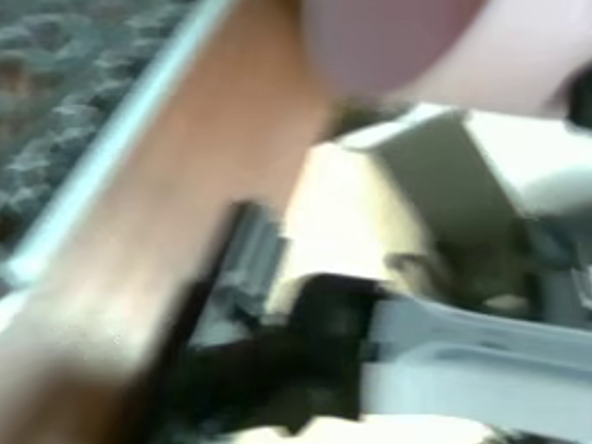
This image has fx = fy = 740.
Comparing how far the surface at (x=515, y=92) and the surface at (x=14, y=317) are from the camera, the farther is the surface at (x=14, y=317).
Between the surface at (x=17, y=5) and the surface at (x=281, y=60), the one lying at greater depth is the surface at (x=281, y=60).
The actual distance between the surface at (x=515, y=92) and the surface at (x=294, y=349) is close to 307 mm.
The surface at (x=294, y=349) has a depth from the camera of 450 mm.
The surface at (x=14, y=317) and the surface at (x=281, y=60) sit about 477 mm from each other.
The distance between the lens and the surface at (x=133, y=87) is 572 mm.
